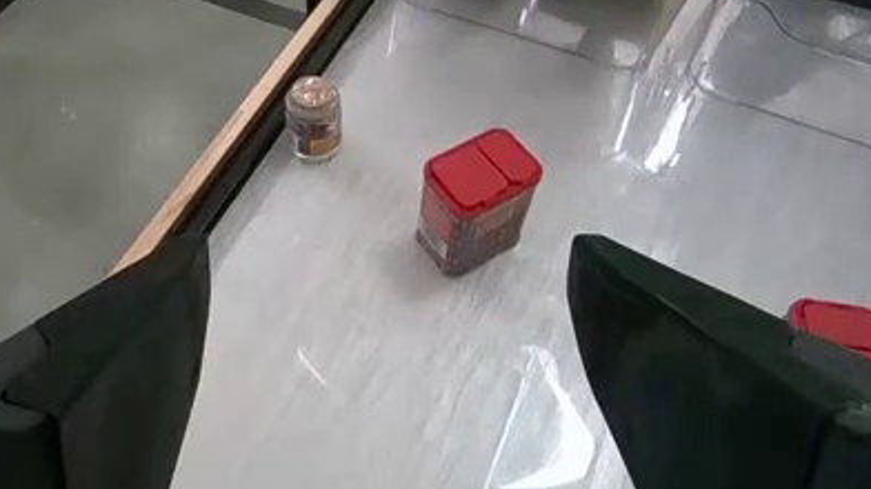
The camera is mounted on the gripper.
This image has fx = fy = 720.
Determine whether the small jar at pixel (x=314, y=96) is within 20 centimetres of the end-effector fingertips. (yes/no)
no
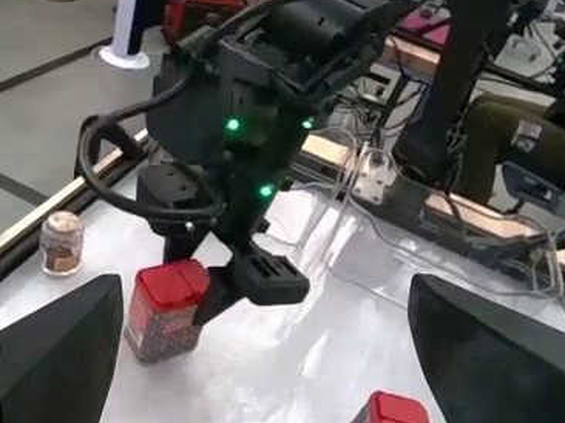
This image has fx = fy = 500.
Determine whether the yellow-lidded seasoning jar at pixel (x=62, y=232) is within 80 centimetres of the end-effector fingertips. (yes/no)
yes
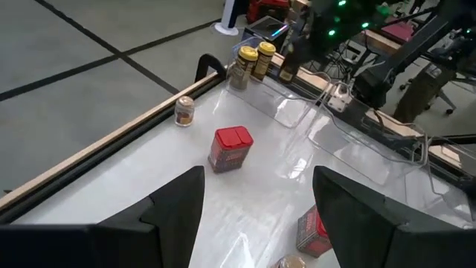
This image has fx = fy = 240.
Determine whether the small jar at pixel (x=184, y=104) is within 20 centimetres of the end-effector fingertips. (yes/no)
no
